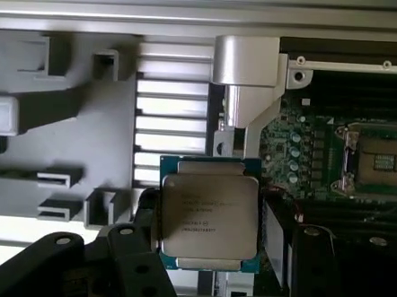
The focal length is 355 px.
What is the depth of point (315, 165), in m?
0.35
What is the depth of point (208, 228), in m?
0.15
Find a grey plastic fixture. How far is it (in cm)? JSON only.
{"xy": [20, 125], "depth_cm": 24.5}
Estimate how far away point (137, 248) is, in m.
0.10
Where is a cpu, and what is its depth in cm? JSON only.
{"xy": [208, 213], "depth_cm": 14.6}
